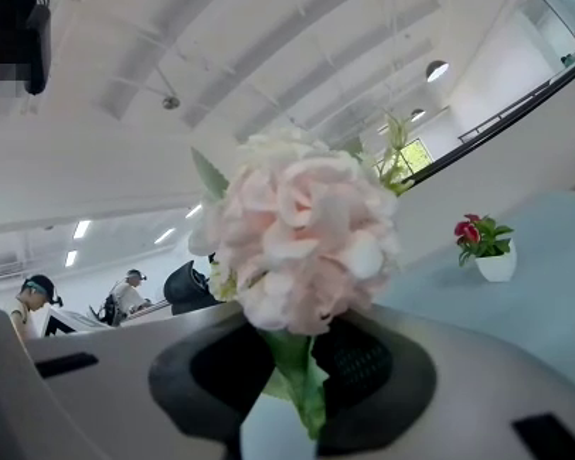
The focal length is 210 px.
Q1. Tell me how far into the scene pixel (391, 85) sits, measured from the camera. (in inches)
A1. Roughly 184.2 inches.

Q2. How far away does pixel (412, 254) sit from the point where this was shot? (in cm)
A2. About 67.4 centimetres.

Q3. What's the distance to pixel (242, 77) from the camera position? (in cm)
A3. Around 290.3 centimetres.

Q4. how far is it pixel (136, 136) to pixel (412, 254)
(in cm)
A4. They're about 373.6 centimetres apart.

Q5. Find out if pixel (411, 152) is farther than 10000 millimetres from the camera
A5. No.

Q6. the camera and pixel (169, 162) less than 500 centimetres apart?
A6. Yes.

